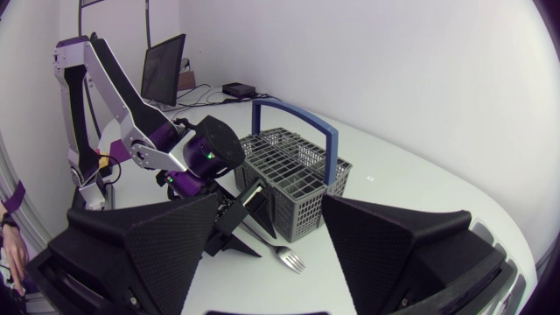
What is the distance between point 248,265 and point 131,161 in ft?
1.84

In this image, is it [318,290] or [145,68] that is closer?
[318,290]

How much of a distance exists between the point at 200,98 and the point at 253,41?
0.50 m

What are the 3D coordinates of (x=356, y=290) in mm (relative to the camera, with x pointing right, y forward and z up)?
(37, 64, -62)

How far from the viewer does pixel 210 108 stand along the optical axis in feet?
3.35

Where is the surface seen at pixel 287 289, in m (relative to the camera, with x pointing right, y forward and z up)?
(0.025, 0.259, -0.227)

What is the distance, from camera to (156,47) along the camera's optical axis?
3.405 ft

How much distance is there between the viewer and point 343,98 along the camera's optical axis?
790mm

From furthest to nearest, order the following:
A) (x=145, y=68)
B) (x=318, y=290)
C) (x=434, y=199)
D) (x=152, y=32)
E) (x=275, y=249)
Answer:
(x=152, y=32)
(x=145, y=68)
(x=434, y=199)
(x=275, y=249)
(x=318, y=290)

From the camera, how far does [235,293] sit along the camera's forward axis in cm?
25.0

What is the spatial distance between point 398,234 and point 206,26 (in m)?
2.02

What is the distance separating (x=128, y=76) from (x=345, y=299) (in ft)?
9.71

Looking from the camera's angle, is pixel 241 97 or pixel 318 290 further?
pixel 241 97

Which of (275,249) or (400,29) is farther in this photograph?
(400,29)

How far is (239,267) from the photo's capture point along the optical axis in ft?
0.97

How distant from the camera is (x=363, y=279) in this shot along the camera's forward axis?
0.200ft

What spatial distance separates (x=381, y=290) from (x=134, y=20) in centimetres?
304.5

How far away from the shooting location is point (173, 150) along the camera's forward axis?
23.5cm

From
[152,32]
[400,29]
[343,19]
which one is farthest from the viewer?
[152,32]

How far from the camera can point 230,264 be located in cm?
30.0

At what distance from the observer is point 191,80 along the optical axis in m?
2.19

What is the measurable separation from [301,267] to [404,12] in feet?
2.58

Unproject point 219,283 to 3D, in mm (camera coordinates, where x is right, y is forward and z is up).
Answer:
(-88, 266, -225)
